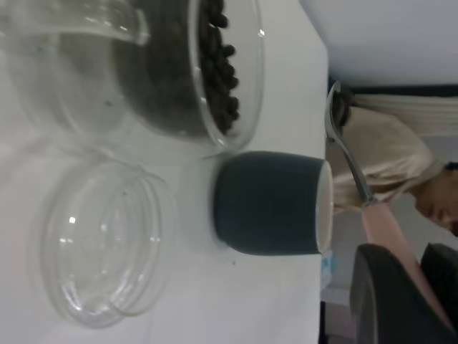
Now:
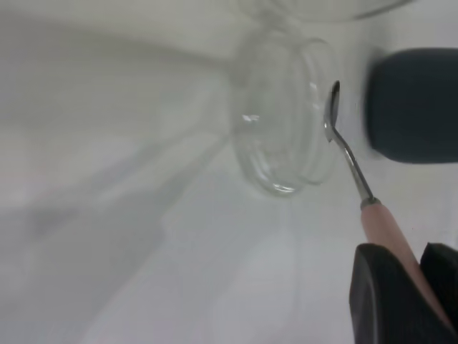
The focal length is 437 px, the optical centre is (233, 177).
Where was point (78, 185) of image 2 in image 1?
out of view
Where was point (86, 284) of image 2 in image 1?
out of view
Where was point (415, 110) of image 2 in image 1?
[255, 212]
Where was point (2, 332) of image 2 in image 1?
out of view
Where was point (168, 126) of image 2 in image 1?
out of view
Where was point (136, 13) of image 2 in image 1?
out of view
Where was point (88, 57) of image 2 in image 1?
out of view
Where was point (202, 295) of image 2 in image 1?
out of view
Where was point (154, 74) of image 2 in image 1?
out of view
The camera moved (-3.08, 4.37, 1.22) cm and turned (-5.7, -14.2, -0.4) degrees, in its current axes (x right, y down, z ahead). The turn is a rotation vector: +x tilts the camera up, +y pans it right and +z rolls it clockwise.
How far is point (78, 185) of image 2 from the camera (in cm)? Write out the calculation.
Match in image 1: out of view, so can't triangulate
Depth ≈ 14.7 cm
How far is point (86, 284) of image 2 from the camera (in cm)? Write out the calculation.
Match in image 1: out of view, so can't triangulate
Depth ≈ 15.3 cm
